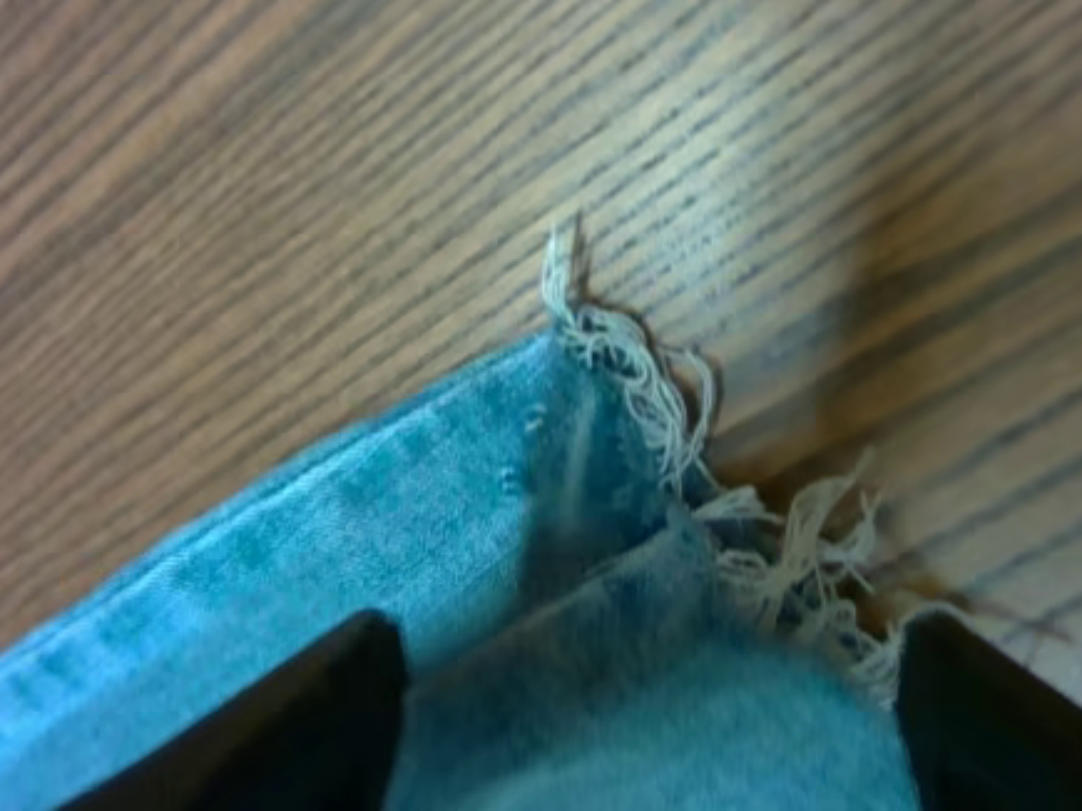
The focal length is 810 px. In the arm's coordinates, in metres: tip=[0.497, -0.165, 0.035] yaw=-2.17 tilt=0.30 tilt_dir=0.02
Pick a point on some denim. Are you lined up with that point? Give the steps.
Denim: pixel (483, 513)
Spot straight below the gripper: (688, 537)
Gap right in the image ≈ -0.034 m
Gap up in the image ≈ 0.001 m
Image right, in the arm's axes = (cos(yaw), sin(yaw)) = (cos(-2.17), sin(-2.17)) = (-0.564, -0.826)
Image up, in the arm's axes = (-sin(yaw), cos(yaw)) = (0.826, -0.564)
Move = gap right × image right + gap up × image up = -0.034 × (-0.564, -0.826) + 0.001 × (0.826, -0.564) = (0.020, 0.028) m
Target = tip + move = (0.497, -0.165) + (0.020, 0.028) = (0.517, -0.137) m
Distance to move = √(0.020² + 0.028²) = 0.034 m
Lined up (within 0.02 m)? 0.034 ≥ 0.02, so no
